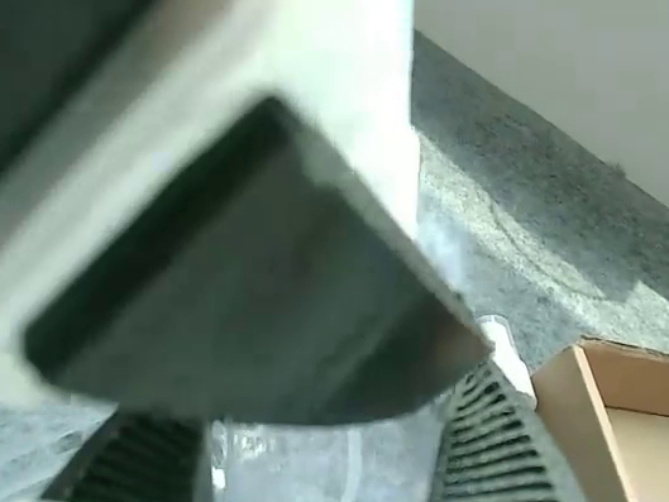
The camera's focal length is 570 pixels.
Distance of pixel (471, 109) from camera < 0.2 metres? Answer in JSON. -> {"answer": false}
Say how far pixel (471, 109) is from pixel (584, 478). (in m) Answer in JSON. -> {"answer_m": 0.262}
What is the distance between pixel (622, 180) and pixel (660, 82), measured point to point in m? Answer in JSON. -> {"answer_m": 0.069}
